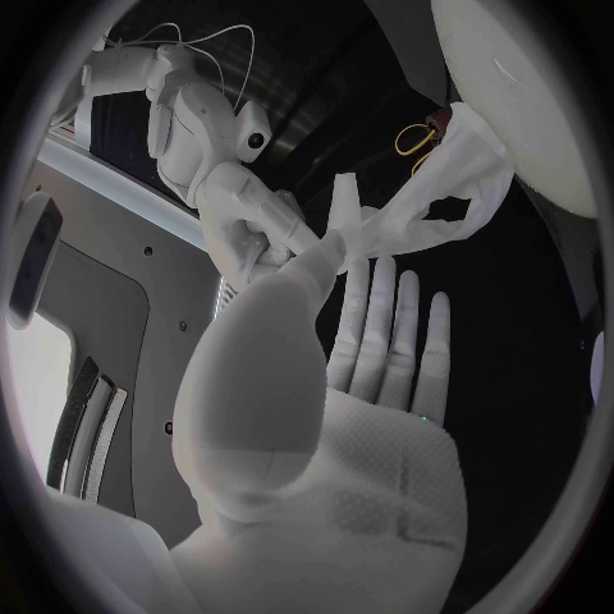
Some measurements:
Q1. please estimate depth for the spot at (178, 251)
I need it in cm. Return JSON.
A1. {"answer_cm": 111.0}

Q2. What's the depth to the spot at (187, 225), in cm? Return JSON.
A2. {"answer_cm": 119.9}

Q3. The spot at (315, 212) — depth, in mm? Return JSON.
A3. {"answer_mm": 1049}

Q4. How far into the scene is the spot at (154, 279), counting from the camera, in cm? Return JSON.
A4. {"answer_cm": 93.1}

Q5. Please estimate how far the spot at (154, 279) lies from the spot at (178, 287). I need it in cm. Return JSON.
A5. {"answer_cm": 19.1}

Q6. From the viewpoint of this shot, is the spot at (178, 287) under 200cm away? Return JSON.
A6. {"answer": true}

